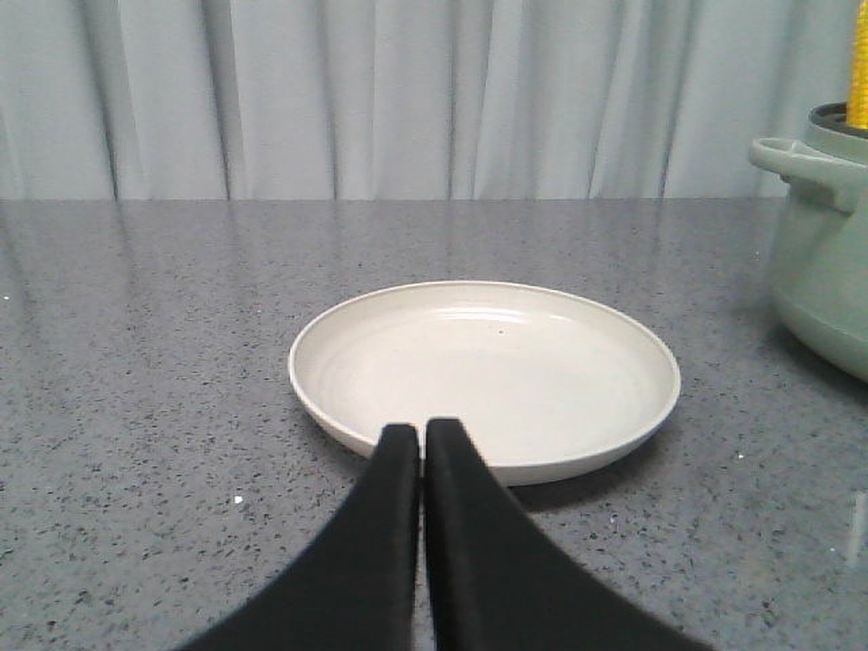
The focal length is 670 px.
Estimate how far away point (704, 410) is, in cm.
34.8
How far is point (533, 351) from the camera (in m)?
0.394
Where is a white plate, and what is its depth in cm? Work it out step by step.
Pixel: (484, 373)
Edge pixels: (296, 338), (667, 417)
Apparent span = √((667 - 296)² + (417 - 338)²) = 379 px
True span ≈ 19.0 cm
Distance = focal length · true span / apparent span = 670 · 19.0 / 379 = 33.6 cm
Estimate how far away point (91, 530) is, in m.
0.268
